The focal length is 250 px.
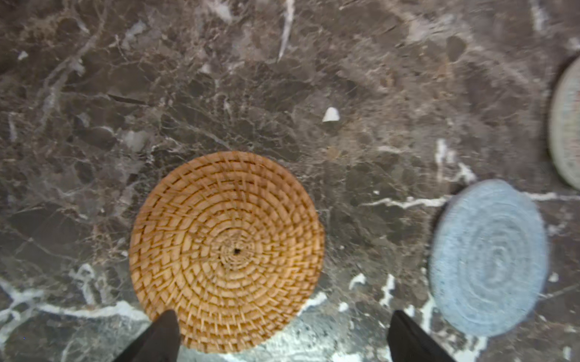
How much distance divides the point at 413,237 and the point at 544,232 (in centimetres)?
11.2

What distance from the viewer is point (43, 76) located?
116 millimetres

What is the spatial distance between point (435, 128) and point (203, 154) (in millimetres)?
153

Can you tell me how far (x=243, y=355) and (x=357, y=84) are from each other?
0.171 meters

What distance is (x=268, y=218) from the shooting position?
0.469ft

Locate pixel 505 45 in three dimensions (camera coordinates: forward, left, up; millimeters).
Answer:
(187, -155, 92)

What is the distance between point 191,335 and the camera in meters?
0.135

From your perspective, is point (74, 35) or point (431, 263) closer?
point (74, 35)

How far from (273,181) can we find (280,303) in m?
0.068

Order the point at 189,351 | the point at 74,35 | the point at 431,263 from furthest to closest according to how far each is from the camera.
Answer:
1. the point at 431,263
2. the point at 189,351
3. the point at 74,35

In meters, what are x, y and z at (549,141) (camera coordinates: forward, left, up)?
(0.203, -0.202, 0.029)

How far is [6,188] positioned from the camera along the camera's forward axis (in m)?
0.114

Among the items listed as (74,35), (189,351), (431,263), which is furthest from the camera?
(431,263)

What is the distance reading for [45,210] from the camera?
11.9 cm

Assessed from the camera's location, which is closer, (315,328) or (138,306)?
(138,306)

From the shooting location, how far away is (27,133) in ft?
0.377

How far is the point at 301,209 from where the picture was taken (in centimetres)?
14.7

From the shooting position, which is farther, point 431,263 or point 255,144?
point 431,263

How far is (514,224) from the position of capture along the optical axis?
0.190 metres

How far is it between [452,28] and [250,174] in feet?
0.546

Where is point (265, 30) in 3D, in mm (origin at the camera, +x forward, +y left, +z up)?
(141, 14, 80)

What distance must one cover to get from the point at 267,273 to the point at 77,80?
13.6 centimetres

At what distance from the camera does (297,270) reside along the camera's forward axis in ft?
0.487
